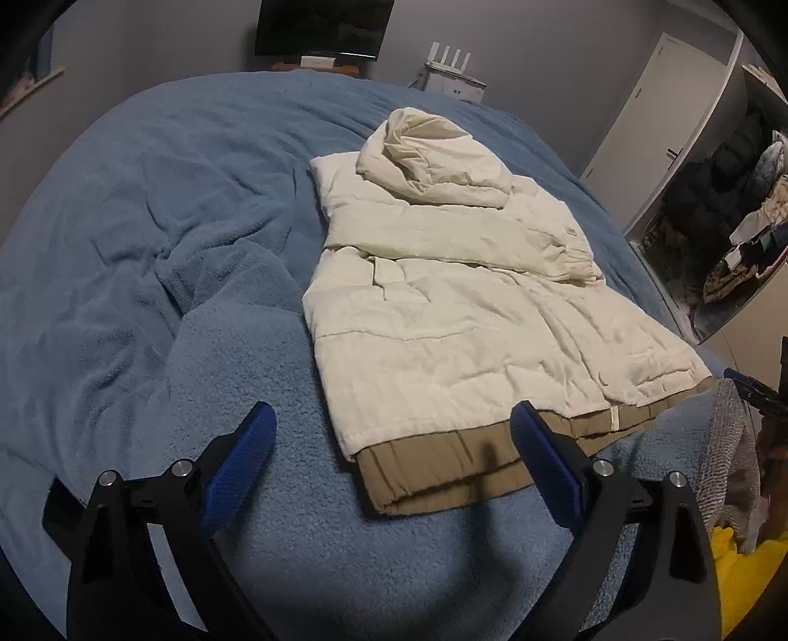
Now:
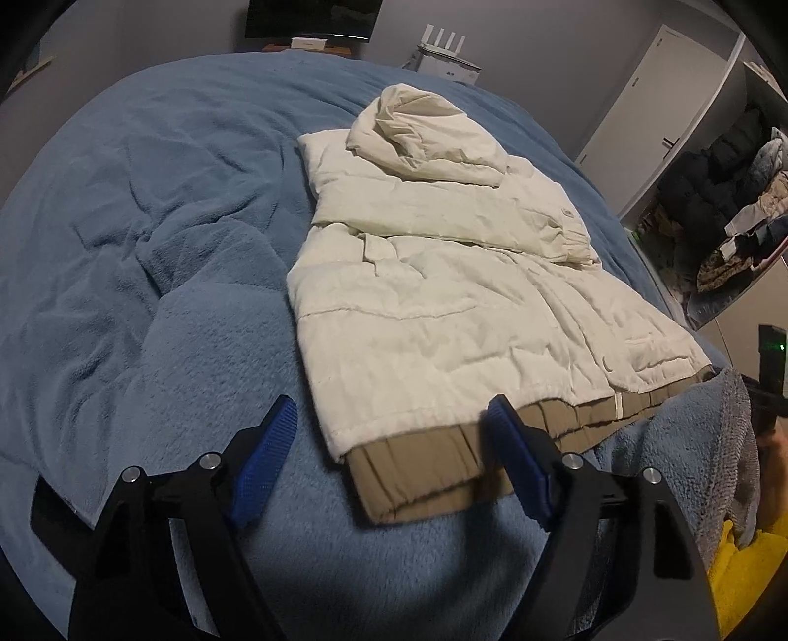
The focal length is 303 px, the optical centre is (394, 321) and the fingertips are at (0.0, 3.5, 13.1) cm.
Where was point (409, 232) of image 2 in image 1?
[416, 255]
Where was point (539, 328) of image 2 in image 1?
[535, 347]
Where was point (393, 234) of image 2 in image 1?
[401, 257]
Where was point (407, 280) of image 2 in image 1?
[412, 304]
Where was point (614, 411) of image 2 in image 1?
[610, 424]
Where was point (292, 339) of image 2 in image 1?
[309, 357]
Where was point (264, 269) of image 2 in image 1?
[280, 291]
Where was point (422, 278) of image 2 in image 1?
[426, 302]
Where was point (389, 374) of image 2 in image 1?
[394, 389]
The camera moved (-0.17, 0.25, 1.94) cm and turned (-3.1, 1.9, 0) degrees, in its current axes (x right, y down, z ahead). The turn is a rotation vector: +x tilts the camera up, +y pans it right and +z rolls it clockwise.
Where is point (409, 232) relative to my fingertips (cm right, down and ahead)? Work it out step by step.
In image 1: (416, 255)
Lens distortion: small
Corrected for the turn = (416, 255) rotated by (3.1, -1.9, 0) degrees = (406, 238)
Parallax in y = 238 - 232 = 6 px, too small to triangulate
Depth ≈ 35.0 cm
Right of the camera ≈ 1.8 cm
Down from the camera ≈ -10.6 cm
Offset = (right, down, depth) - fingertips = (1.8, -10.6, 35.0) - (0.0, 3.5, 13.1) = (1.8, -14.1, 21.9) cm
If I closed now, would that point be between the fingertips? no
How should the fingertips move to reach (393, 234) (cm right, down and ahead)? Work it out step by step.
In image 1: (401, 257)
Lens distortion: small
Corrected for the turn = (401, 257) rotated by (3.1, -1.9, 0) degrees = (391, 240)
Parallax in y = 240 - 234 = 6 px, too small to triangulate
Depth ≈ 34.7 cm
Right of the camera ≈ -0.1 cm
Down from the camera ≈ -10.2 cm
Offset = (right, down, depth) - fingertips = (-0.1, -10.2, 34.7) - (0.0, 3.5, 13.1) = (-0.1, -13.7, 21.6) cm
If I closed now, would that point be between the fingertips? no
